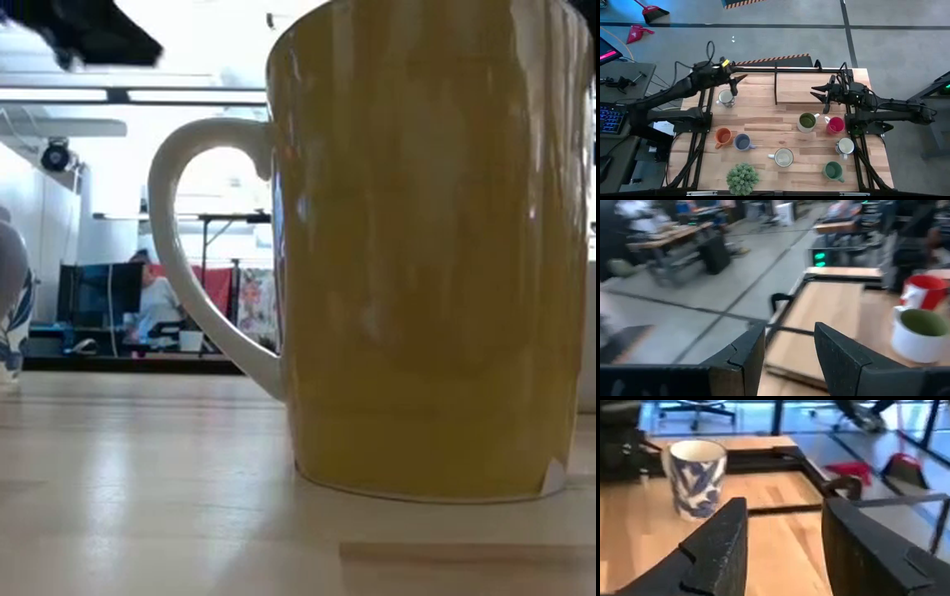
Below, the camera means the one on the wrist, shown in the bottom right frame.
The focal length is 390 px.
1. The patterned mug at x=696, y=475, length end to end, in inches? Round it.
5
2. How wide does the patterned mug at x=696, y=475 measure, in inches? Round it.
3
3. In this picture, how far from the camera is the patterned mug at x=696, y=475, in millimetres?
560
